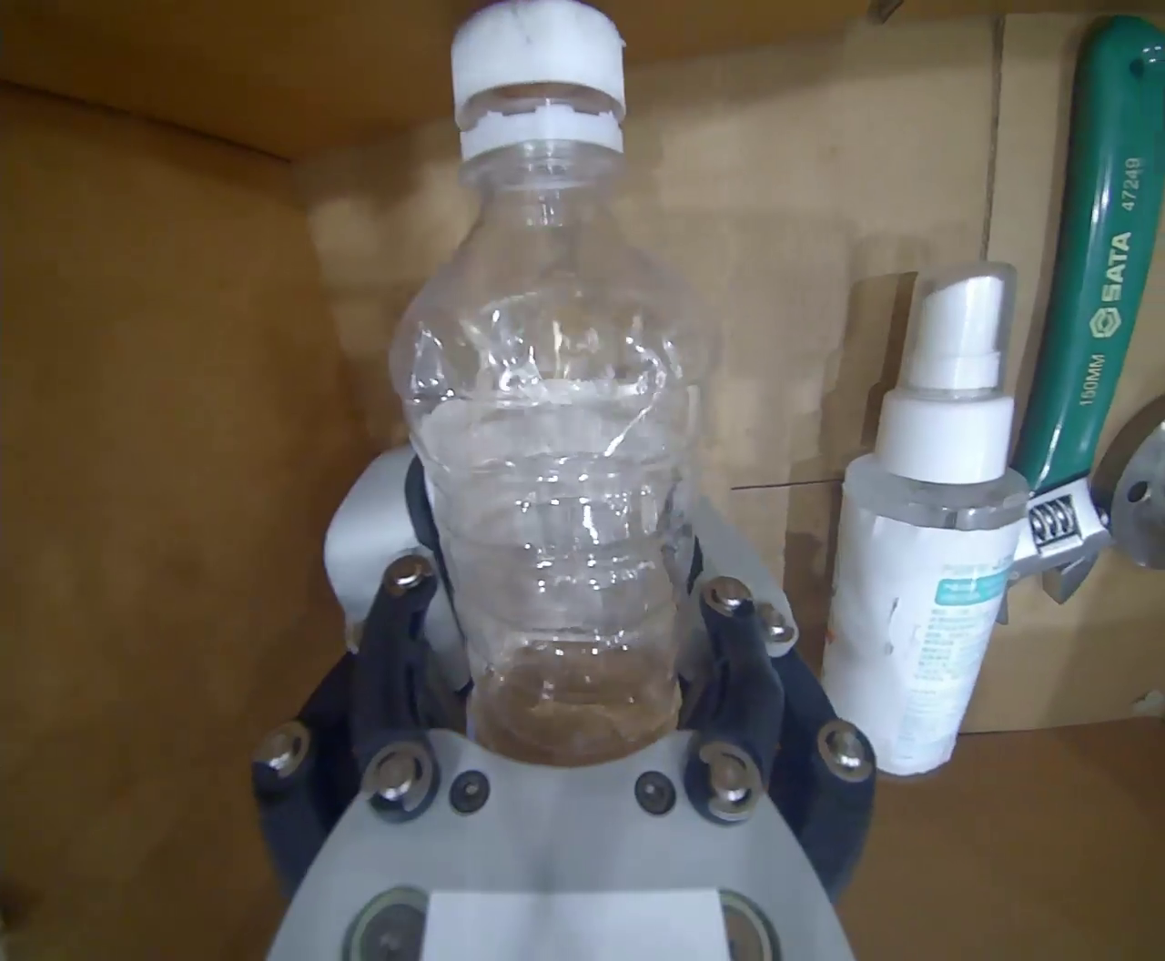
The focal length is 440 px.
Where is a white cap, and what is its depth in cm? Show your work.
Pixel: (944, 429)
Edges: (937, 483), (964, 267)
Apparent span = sqrt((964 - 937)^2 + (483 - 267)^2) = 218 px
True span ≈ 5.1 cm
Distance = focal length * true span / apparent span = 440 * 5.1 / 218 = 10.3 cm
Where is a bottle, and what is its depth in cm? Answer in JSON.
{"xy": [932, 509], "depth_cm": 10.3}
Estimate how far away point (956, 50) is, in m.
0.08
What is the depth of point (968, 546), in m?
0.10
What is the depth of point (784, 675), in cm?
8.0
